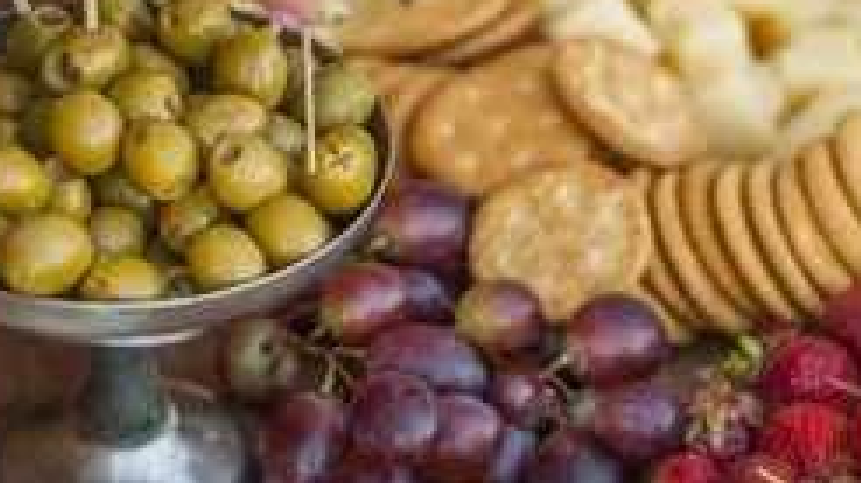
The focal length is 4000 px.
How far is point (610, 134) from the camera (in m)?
1.167
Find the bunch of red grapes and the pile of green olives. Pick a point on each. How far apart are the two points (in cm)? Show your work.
Bunch of red grapes: pixel (453, 383), depth: about 105.2 cm
Pile of green olives: pixel (124, 152), depth: about 98.1 cm
Offset in the image plane: about 10.2 cm
Depth offset = 105.2 - 98.1 = 7.1 cm
Total distance = sqrt(offset in the image plane^2 + depth offset^2) = sqrt(10.2^2 + 7.1^2) = 12.4 cm
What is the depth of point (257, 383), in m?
1.068
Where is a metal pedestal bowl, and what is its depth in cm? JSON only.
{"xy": [127, 425], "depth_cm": 102.5}
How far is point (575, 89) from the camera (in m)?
1.176
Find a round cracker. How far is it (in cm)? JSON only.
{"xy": [561, 236], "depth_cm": 112.5}
